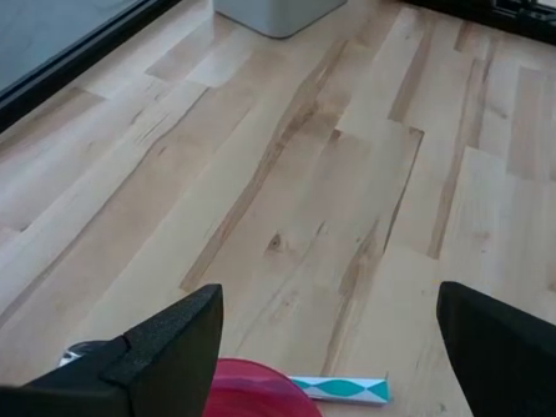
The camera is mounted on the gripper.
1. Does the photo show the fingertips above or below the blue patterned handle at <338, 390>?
Above.
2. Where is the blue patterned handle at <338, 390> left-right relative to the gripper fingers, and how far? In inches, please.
Right: 0.7 inches.
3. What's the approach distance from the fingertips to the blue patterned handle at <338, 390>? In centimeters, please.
10.7 centimeters.
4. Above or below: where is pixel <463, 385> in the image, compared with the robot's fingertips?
Below.
